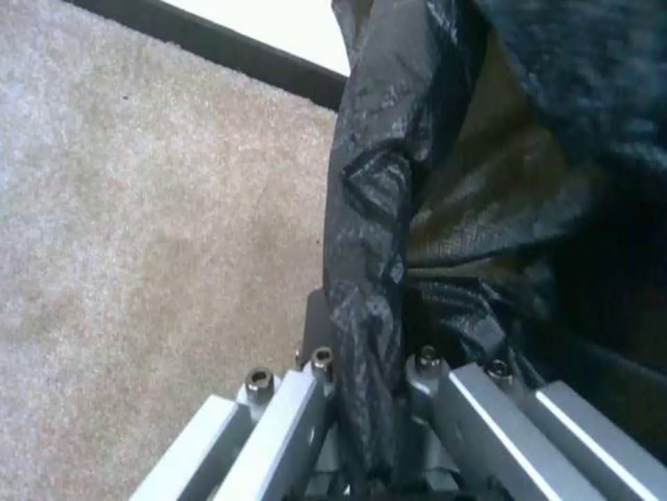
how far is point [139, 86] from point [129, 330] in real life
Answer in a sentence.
It's about 29.4 cm.

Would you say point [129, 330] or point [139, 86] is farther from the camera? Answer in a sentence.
Point [139, 86] is the more distant one.

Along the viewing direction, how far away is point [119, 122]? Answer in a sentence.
That's 49.1 cm.

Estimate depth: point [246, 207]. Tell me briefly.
Somewhere near 48.8 cm.

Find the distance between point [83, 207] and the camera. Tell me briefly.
Around 43.8 cm.

